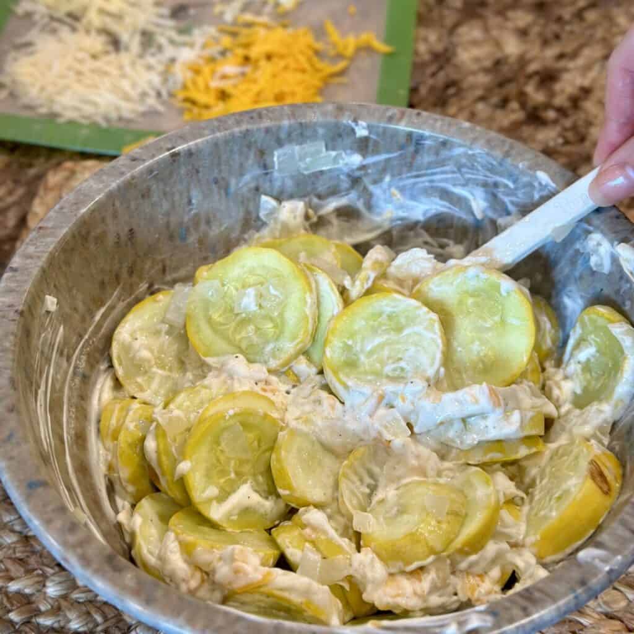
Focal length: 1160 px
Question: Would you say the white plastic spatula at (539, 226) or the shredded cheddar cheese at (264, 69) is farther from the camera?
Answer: the shredded cheddar cheese

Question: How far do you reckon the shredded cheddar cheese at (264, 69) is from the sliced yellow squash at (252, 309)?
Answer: 25.4 centimeters

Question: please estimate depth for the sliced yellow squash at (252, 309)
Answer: 44.0 centimeters

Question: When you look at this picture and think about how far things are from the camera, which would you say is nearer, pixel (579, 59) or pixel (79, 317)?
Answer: pixel (79, 317)

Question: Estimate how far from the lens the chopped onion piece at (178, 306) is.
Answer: 45.4 centimeters

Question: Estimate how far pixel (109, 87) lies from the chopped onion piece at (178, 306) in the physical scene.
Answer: 24.9 centimeters

